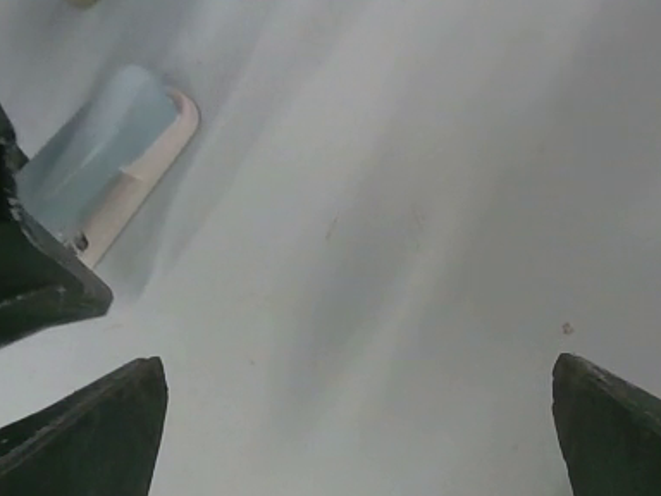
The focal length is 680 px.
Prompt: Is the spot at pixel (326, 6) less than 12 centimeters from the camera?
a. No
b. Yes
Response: a.

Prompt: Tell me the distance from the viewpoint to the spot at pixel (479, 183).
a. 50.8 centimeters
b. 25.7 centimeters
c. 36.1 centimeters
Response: b.

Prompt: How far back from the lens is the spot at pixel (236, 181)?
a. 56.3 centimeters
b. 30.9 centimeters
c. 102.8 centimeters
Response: b.

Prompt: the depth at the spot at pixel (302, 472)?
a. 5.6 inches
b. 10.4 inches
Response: b.

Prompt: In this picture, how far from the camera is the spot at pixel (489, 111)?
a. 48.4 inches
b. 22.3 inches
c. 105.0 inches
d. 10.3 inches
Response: d.

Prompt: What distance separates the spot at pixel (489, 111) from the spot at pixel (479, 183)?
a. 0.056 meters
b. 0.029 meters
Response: b.

